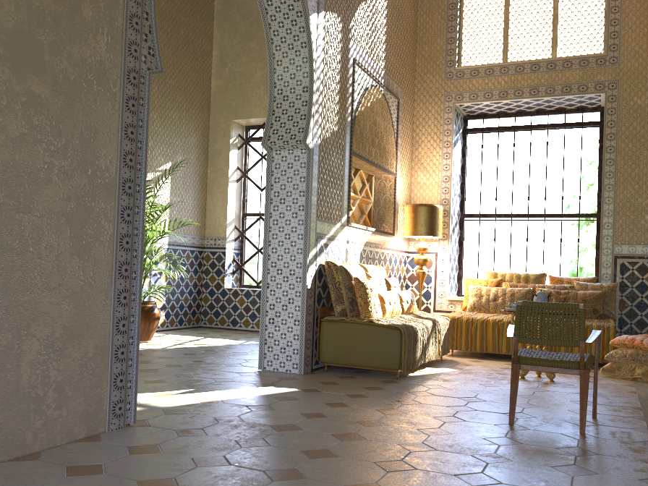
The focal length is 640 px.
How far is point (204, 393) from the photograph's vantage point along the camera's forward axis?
281 inches

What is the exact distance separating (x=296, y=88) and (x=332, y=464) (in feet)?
19.0

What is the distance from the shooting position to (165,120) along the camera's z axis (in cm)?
1404

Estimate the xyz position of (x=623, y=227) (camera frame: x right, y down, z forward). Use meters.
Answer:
(5.49, -0.28, 11.79)

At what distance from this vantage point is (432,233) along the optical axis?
39.8 feet

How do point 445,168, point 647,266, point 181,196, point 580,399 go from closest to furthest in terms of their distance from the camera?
point 580,399 < point 647,266 < point 445,168 < point 181,196

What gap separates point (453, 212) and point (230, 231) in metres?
5.34

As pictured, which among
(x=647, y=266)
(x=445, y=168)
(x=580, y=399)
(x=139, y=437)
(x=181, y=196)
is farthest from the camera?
(x=181, y=196)

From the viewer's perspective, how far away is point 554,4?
503 inches

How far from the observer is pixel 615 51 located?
1204cm

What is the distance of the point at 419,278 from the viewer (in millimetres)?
12376

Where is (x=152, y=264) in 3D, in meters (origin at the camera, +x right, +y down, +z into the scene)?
(-3.32, 0.41, 12.36)

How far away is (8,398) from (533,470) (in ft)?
12.4

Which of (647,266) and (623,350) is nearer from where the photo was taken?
(623,350)

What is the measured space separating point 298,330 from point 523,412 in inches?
128

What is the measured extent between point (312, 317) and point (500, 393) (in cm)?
273

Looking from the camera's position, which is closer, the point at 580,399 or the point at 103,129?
the point at 103,129

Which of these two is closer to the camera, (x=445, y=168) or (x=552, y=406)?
(x=552, y=406)

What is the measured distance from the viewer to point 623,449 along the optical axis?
5382 millimetres

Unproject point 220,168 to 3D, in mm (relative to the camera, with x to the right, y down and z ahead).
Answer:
(-2480, -1768, 15373)

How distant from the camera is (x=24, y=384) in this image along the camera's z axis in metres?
4.53

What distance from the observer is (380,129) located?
1156 cm

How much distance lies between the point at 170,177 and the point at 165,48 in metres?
2.77
